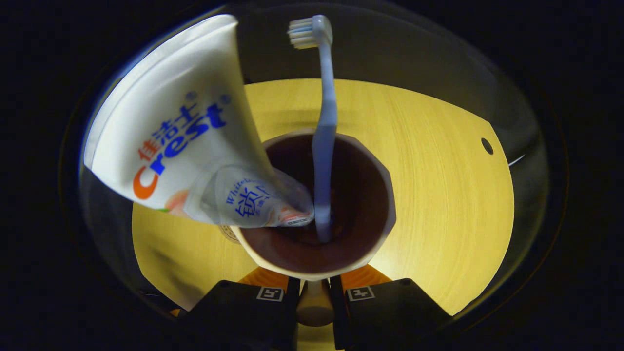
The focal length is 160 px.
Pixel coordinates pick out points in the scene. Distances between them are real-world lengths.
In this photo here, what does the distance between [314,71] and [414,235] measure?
39.3 cm

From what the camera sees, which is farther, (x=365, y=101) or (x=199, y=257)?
(x=365, y=101)

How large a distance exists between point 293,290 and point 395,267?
0.165 m

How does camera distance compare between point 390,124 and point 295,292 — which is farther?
point 390,124

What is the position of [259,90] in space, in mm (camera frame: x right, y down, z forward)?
(-128, -242, 304)

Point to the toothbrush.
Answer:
[323,122]

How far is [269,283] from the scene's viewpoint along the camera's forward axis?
0.070m

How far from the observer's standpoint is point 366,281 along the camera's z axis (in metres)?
0.069

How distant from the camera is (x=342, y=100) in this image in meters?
0.269

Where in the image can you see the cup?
(317, 253)

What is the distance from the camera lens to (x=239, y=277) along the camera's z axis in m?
0.167

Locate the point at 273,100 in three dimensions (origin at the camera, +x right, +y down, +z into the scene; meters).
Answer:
(-0.082, -0.189, 0.285)

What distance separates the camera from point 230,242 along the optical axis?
0.622 ft

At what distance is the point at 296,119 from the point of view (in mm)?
258

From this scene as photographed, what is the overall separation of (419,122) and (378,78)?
0.144 m

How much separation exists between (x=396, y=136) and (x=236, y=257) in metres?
0.332

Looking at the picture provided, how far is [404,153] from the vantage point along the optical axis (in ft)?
0.703

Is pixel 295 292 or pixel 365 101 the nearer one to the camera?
pixel 295 292

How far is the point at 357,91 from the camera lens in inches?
10.81
